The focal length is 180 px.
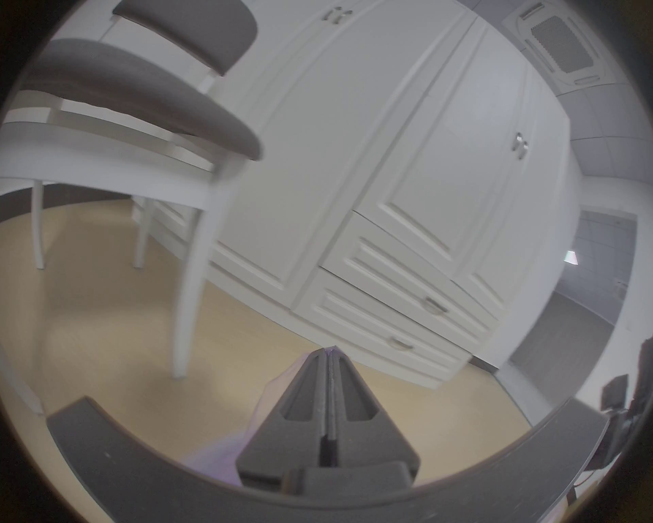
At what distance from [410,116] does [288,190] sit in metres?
0.411

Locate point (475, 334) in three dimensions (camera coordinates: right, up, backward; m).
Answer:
(0.615, -0.293, -0.555)

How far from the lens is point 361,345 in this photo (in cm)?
58.4

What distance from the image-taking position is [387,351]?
0.587 metres

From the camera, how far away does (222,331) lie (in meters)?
0.424

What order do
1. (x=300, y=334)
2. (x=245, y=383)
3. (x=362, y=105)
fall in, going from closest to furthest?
(x=245, y=383), (x=362, y=105), (x=300, y=334)

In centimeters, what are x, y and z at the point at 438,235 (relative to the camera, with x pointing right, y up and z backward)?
(33.6, 8.2, -47.0)

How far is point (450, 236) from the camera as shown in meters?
0.468

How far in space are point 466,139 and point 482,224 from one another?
27.7 centimetres

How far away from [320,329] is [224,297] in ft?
1.126

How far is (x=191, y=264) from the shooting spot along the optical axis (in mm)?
178

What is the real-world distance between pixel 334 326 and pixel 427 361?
434 mm

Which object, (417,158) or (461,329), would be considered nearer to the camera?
(417,158)

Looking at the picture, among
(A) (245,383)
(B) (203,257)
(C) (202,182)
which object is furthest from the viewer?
(A) (245,383)

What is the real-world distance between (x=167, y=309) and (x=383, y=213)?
2.093ft

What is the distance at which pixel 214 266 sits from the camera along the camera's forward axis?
1.748 feet

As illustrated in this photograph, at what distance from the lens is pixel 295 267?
51.3 cm

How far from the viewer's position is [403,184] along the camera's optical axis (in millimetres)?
436

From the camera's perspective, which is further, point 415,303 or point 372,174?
point 415,303

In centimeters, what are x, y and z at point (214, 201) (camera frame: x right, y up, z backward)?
(-11.7, 6.4, -16.0)

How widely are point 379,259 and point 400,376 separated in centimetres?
53.8

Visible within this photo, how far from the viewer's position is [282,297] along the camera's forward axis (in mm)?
543
